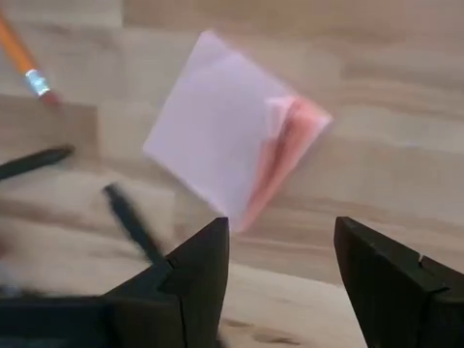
What's the left-right and up-down distance between where the gripper is pointing and the orange pencil?
Left by 6.3 inches, then up by 2.8 inches.
Looking down the gripper's axis, how far ahead of the tips is the orange pencil?
4.0 inches.
